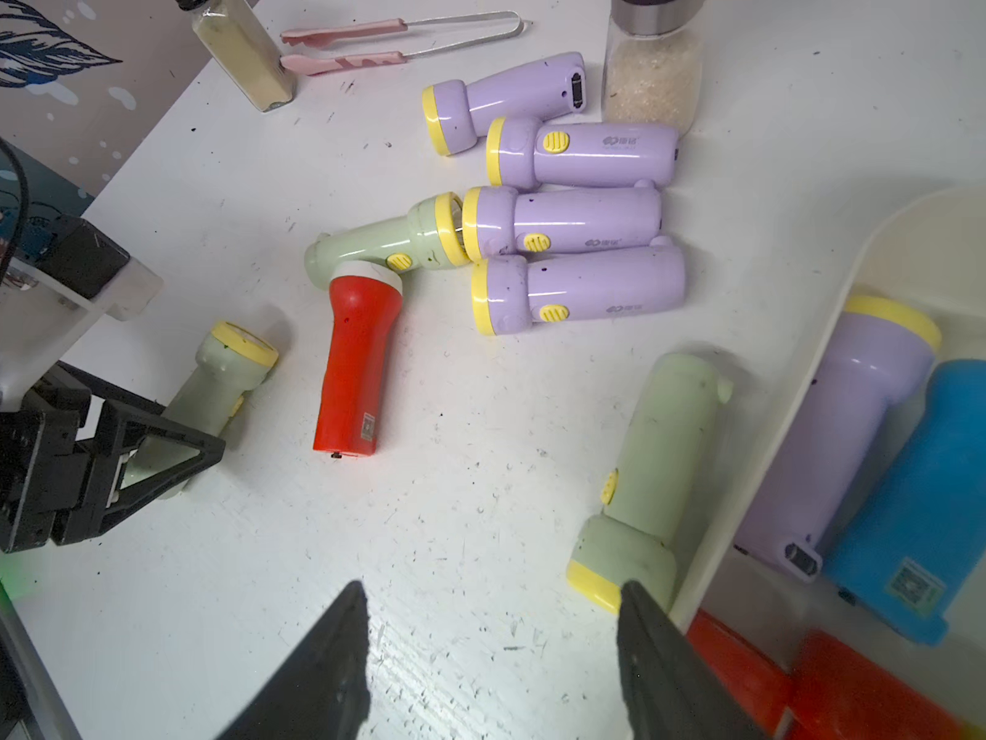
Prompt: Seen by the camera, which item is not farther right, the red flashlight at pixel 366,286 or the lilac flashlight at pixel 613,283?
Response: the red flashlight

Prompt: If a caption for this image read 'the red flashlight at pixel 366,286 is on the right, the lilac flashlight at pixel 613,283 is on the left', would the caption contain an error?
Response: yes

